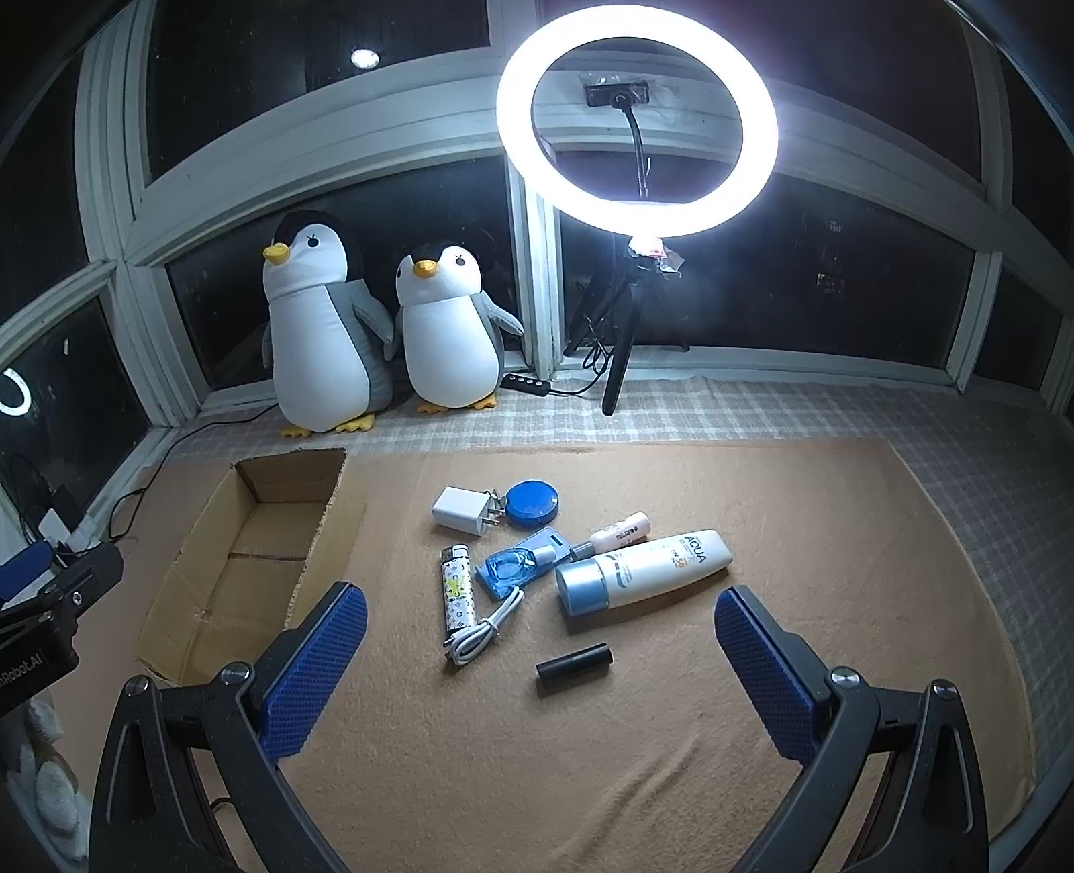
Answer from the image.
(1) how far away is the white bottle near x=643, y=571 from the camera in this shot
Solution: 299 millimeters
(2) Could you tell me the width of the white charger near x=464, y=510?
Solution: 38 millimeters
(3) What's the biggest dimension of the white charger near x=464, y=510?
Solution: 66 millimeters
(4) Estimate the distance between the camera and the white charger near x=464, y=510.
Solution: 366 millimeters
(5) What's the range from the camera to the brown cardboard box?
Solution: 367 millimeters
